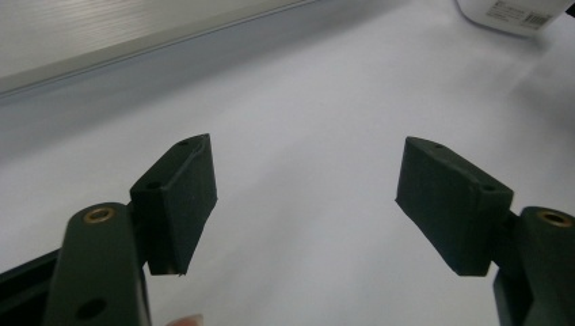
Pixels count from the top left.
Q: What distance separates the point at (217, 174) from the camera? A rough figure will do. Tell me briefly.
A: The camera is separated from the point at (217, 174) by 18 cm.
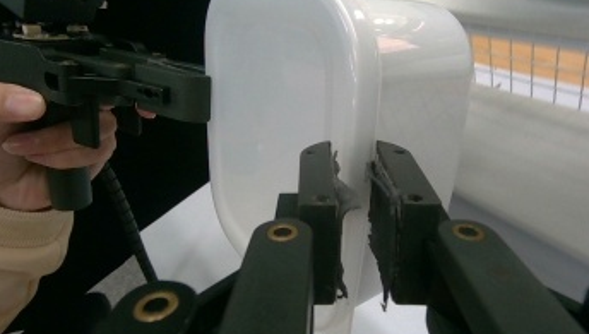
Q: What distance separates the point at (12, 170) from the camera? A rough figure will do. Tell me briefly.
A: The camera is separated from the point at (12, 170) by 24 cm.
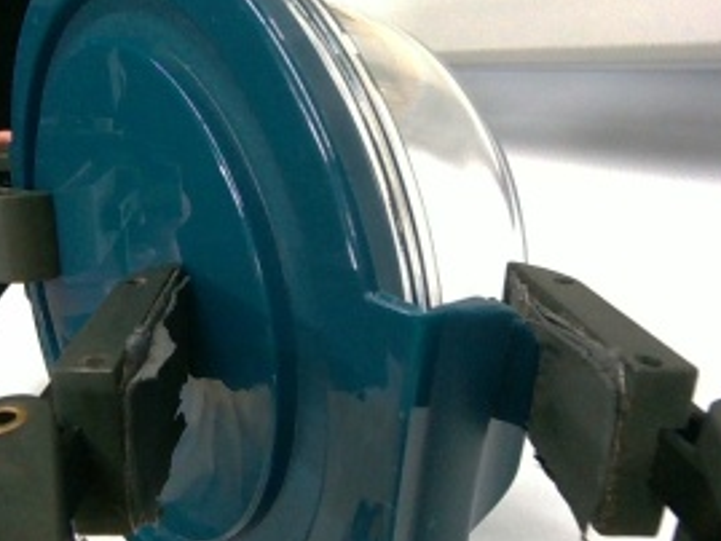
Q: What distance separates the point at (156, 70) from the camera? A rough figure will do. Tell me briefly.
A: The camera is separated from the point at (156, 70) by 9 cm.
